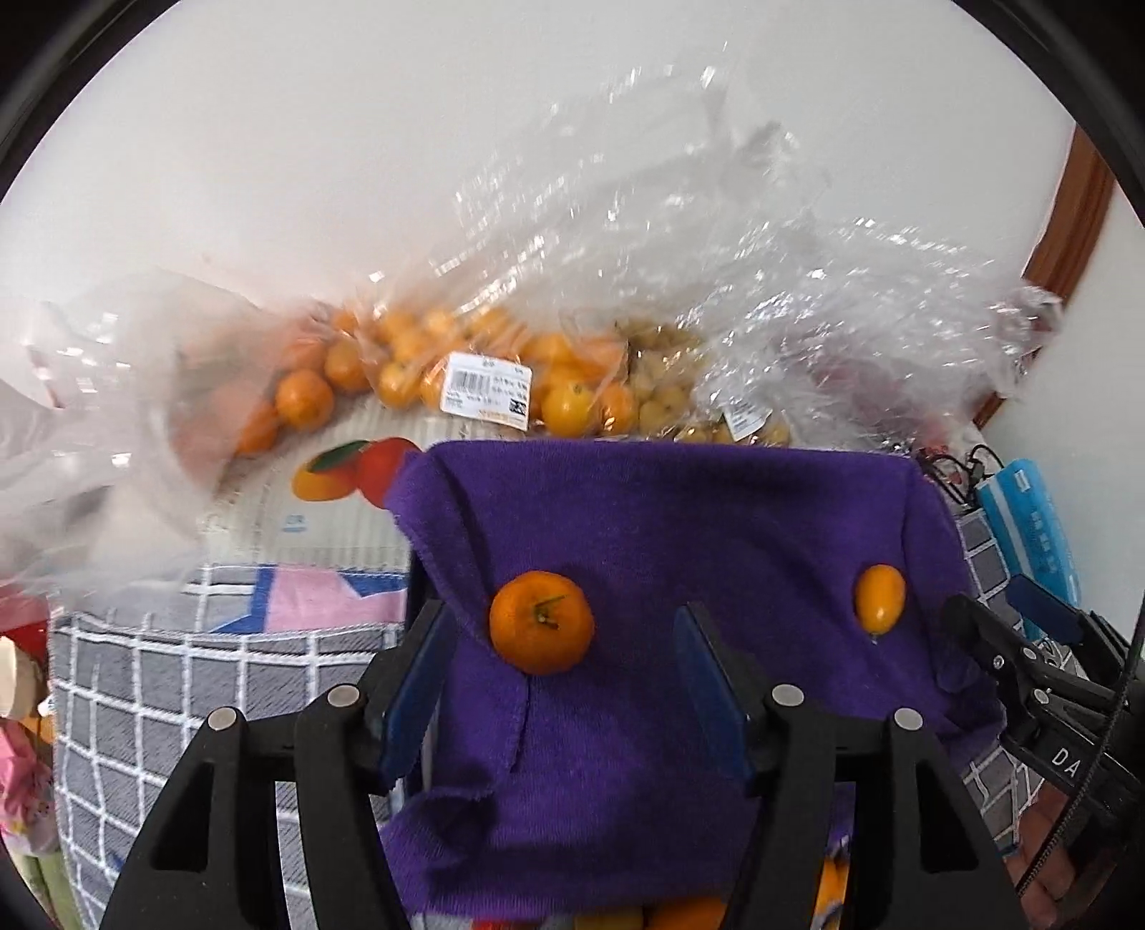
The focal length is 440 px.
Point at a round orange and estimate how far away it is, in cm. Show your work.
Location: (542, 627)
Endpoints: (489, 623), (594, 623)
Size in the image = 594 − 489 = 105 px
Actual size ≈ 4.1 cm
Depth = focal length × actual size ÷ size in the image = 440 × 4.1 ÷ 105 = 17.2 cm
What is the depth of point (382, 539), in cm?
21.4
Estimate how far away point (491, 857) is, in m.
0.129
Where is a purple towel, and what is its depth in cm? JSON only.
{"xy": [578, 793], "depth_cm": 15.4}
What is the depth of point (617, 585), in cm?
21.0
